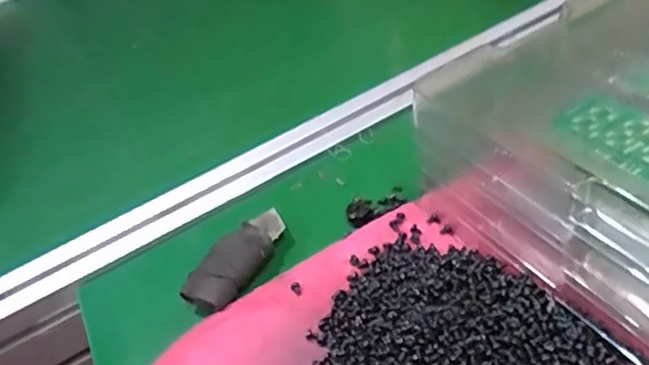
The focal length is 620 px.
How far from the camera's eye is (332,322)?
0.983 ft

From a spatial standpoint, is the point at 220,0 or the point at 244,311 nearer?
the point at 244,311

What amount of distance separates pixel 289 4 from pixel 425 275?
0.96 meters

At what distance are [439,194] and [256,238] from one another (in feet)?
0.35

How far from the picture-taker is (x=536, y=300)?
27.2cm

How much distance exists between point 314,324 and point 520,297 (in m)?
0.10

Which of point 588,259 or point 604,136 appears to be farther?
point 604,136

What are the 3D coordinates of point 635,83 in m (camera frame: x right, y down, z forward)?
(0.154, -0.049, 0.304)

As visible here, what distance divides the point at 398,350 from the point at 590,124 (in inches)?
5.54

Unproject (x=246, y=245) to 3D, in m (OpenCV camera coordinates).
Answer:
(-0.043, 0.035, 0.342)

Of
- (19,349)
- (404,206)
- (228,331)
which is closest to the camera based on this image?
(228,331)

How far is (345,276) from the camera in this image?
322 mm

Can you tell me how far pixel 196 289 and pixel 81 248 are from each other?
12.5 centimetres

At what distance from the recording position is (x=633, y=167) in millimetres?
267

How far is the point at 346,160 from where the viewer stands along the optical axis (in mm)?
401

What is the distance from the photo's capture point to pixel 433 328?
26.7 centimetres

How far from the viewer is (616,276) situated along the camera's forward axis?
0.818ft

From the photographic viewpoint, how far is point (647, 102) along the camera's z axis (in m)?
0.30

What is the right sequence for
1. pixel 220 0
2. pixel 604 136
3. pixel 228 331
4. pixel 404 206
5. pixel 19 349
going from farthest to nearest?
pixel 220 0, pixel 19 349, pixel 404 206, pixel 228 331, pixel 604 136

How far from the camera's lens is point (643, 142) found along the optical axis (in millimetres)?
276

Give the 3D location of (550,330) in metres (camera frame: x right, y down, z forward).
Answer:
(0.096, 0.063, 0.262)

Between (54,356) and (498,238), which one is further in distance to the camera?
(54,356)

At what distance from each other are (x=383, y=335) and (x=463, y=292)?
1.65 inches
